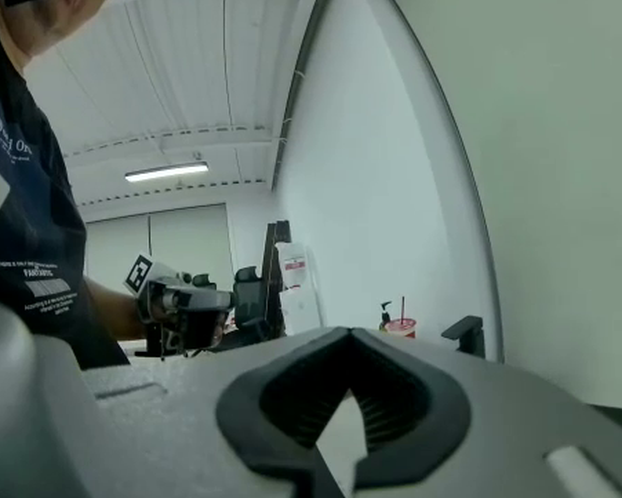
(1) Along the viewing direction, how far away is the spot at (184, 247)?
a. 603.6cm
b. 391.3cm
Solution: b.
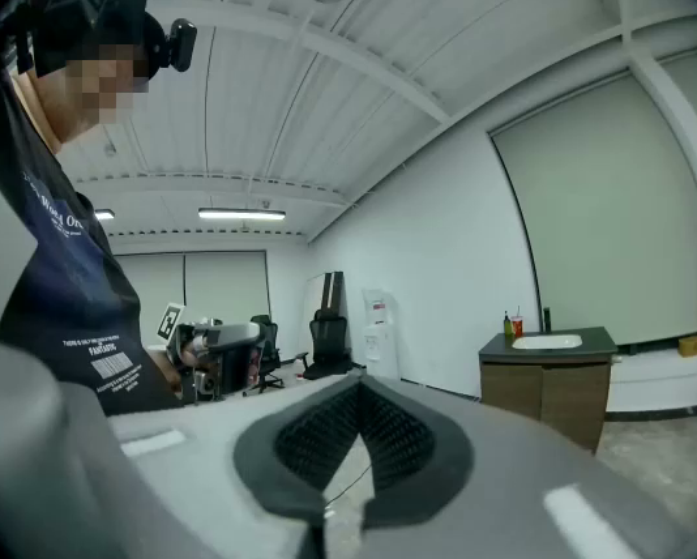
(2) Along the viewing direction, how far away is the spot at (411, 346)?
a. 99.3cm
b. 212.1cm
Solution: b.
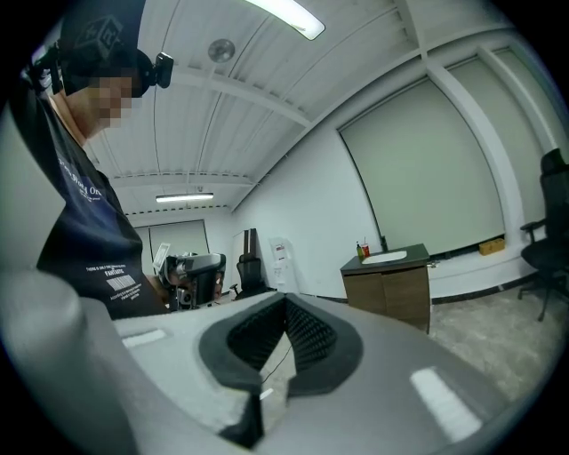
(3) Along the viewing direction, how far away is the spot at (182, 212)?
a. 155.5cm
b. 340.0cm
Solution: b.
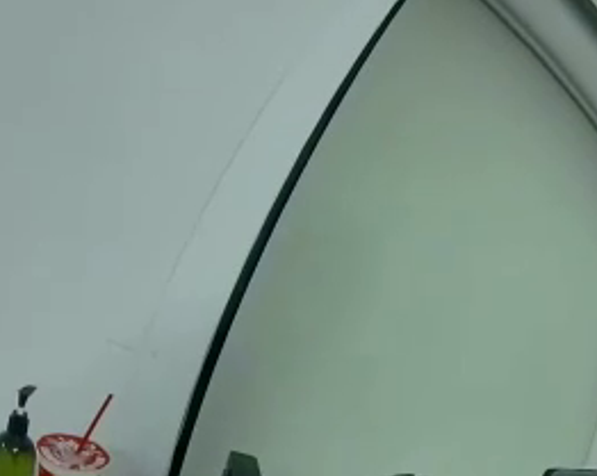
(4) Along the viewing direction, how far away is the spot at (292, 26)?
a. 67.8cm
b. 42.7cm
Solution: a.
